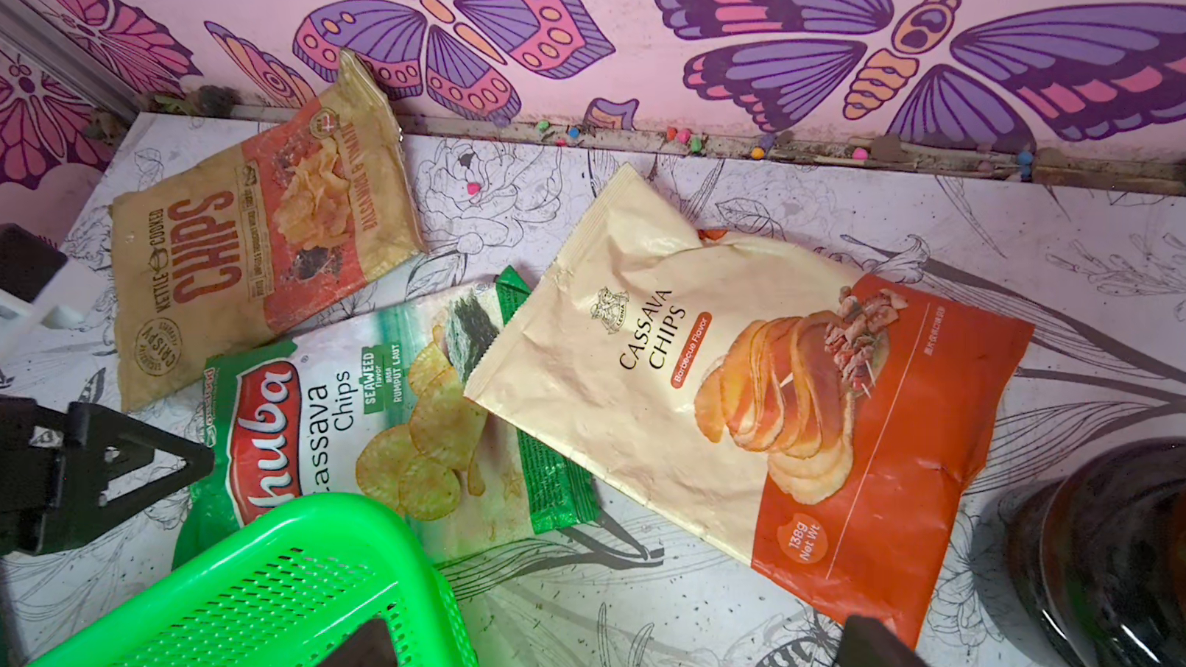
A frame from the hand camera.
Q1. Does the cream-and-orange bag near [766, 389] have a width larger than 7 cm? Write 1 for yes and 0 for no.
A1. 1

Q2. What is the real-world size of the cream-and-orange bag near [766, 389] at its longest in centimetres?
A2. approx. 28.3 cm

